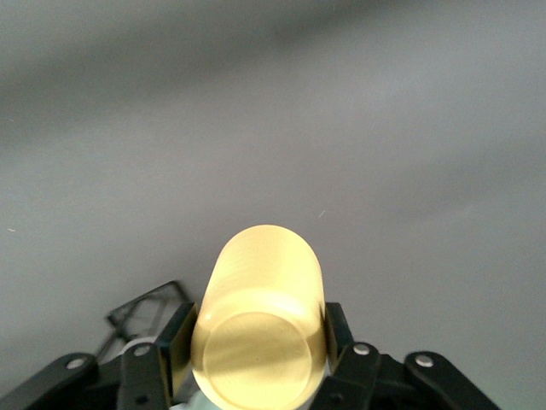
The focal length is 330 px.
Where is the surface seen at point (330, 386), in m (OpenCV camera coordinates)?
(0.015, 0.048, 0.088)

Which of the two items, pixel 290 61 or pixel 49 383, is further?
pixel 290 61

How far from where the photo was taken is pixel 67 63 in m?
0.445

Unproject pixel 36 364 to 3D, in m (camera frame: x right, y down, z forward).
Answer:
(-0.415, 0.274, 0.569)

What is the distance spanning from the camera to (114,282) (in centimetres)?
53.0

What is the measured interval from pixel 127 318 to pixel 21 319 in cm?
17.7

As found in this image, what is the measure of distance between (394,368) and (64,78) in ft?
1.729

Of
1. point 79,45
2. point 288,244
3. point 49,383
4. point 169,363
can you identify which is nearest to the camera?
point 49,383

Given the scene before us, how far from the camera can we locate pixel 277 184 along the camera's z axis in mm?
490

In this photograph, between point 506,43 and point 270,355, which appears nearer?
point 270,355

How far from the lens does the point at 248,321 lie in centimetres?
13.0

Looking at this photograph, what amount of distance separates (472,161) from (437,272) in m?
0.182

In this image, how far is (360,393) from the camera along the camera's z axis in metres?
0.086

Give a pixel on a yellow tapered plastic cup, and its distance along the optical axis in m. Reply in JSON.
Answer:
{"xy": [260, 330], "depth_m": 0.130}

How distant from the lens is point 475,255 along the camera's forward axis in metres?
0.524

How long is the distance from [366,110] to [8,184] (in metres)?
0.536

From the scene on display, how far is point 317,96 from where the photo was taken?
458 mm

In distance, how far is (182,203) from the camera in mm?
497
